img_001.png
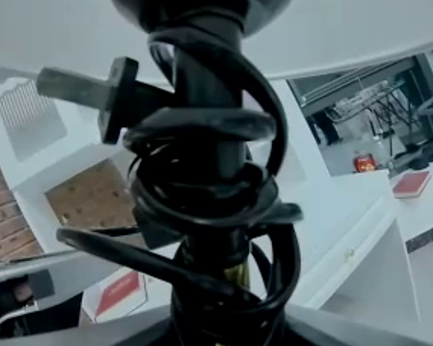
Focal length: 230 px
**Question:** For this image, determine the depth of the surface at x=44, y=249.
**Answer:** 59.1cm

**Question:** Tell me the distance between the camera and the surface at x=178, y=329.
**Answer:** 7.5cm

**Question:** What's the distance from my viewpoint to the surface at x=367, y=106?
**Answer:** 147.8cm

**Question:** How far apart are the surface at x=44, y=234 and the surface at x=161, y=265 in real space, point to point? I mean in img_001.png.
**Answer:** 77.9cm

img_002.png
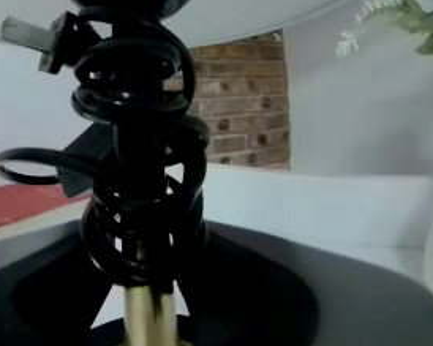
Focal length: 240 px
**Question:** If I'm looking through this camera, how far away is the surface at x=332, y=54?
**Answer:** 61.2cm

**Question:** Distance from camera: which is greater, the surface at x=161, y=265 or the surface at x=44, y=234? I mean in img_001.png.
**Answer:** the surface at x=44, y=234

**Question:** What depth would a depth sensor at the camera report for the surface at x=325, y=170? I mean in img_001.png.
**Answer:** 107.1cm

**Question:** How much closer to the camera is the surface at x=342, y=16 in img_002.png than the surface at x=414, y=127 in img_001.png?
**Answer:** 80.6cm

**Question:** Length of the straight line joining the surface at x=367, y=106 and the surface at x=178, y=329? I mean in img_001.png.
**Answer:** 188.2cm

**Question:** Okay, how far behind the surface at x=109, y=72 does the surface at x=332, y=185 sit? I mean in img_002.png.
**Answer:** 23.1cm

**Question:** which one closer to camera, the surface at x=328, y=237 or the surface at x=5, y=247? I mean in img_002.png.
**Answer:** the surface at x=5, y=247

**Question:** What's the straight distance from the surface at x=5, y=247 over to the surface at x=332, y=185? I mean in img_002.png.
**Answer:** 30.7cm

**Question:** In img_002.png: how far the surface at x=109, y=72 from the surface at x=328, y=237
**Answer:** 31.3cm

